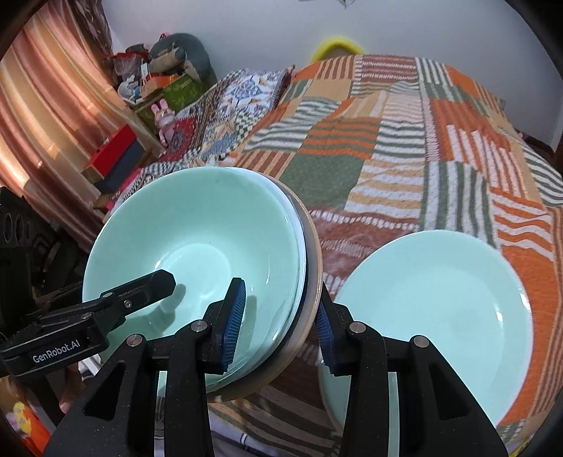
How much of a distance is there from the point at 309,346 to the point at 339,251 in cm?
9.3

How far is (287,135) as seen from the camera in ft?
1.18

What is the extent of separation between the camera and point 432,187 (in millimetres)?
186

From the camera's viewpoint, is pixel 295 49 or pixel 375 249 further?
pixel 295 49

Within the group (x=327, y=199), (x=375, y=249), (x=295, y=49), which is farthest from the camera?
(x=295, y=49)

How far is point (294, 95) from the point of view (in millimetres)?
528

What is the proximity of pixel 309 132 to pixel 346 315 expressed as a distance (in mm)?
332

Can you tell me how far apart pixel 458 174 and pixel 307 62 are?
1401 mm

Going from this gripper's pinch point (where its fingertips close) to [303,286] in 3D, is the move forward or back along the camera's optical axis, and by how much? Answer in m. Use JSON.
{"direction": "back", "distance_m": 0.035}

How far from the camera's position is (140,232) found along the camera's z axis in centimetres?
14.8

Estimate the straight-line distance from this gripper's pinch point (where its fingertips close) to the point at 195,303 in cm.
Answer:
6.1

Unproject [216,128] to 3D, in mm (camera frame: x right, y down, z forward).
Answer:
(-189, -339, 628)

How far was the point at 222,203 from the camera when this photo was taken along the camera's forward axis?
148mm

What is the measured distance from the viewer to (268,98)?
58.6 cm

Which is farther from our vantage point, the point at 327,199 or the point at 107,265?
the point at 327,199

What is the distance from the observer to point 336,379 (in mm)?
117

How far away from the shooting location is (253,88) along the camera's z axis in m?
0.59

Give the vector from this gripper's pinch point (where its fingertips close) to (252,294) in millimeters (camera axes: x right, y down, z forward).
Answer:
(-16, 2, 4)

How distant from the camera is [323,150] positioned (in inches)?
11.97

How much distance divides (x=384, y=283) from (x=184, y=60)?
1.68m

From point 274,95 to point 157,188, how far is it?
60.5 centimetres

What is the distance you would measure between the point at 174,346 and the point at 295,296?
0.177ft

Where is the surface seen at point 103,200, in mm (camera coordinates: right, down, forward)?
(-762, -146, 736)

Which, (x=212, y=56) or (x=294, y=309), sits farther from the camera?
(x=212, y=56)

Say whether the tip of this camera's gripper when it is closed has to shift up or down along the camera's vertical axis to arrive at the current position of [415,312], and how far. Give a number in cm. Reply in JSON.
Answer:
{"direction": "down", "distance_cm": 2.6}

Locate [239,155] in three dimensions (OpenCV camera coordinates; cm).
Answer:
(-6.7, -14.6, 38.7)

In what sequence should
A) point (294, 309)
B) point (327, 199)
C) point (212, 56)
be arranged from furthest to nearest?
point (212, 56), point (327, 199), point (294, 309)
